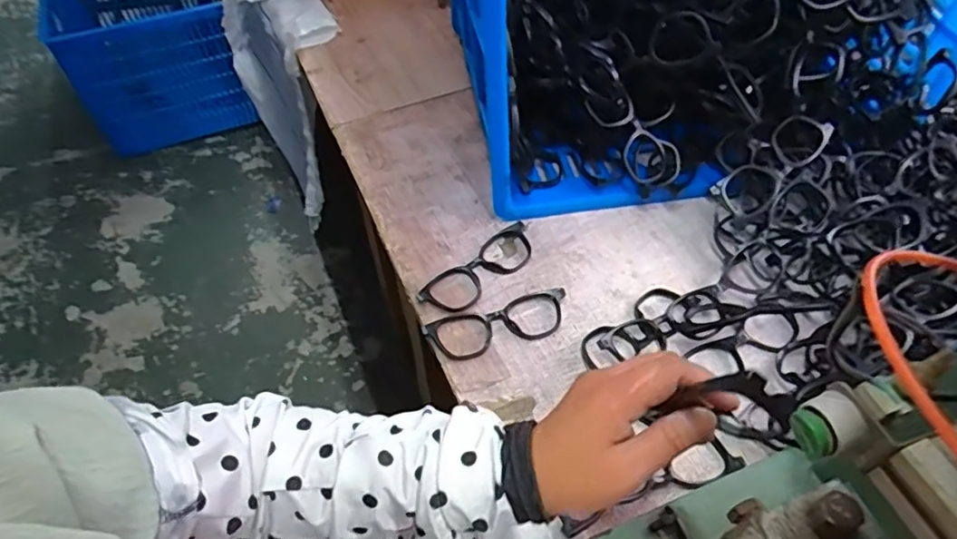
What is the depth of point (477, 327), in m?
0.56
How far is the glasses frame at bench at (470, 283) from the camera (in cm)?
60.8
